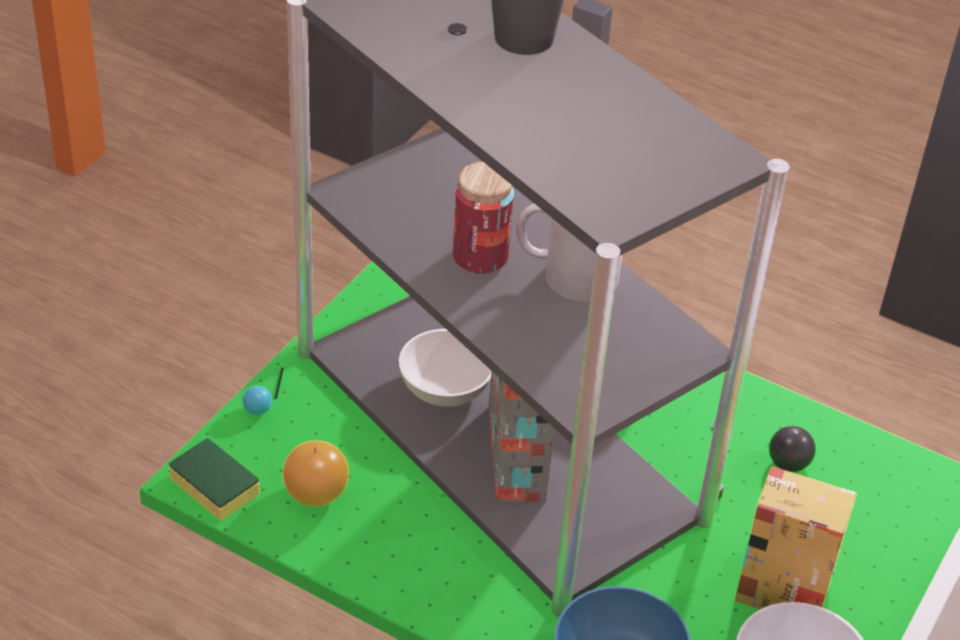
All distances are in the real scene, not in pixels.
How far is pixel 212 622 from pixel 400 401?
76.9 cm

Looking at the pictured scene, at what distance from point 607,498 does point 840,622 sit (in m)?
0.311

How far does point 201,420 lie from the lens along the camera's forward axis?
3.053 m

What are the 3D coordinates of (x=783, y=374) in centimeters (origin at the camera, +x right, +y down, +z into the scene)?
(56.2, 10.1, 321.3)

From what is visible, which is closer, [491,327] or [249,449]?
[491,327]

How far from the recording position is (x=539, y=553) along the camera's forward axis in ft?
6.492

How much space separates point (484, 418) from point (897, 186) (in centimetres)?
179.8

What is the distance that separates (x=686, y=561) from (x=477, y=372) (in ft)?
1.193

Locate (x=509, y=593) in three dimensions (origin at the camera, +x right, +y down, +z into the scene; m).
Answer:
(0.033, 0.308, 1.953)

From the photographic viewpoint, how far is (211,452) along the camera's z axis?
2.049m

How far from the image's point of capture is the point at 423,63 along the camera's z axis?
1786 mm

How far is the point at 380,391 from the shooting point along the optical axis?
84.90 inches

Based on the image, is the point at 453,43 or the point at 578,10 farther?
the point at 578,10

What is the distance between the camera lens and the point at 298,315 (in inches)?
85.18

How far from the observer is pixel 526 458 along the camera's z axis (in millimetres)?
1983

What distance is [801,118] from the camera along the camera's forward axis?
381.3 centimetres

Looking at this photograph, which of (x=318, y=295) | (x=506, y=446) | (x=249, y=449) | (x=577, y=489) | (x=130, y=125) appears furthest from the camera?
(x=130, y=125)
